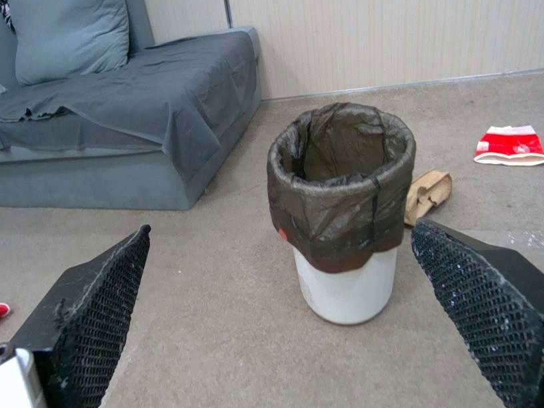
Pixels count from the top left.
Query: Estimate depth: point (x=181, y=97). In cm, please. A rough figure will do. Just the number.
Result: 93
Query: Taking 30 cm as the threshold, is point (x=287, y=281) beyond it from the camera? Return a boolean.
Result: True
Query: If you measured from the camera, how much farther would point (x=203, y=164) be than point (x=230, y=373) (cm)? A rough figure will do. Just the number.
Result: 42
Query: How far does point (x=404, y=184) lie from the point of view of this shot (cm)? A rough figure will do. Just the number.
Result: 54
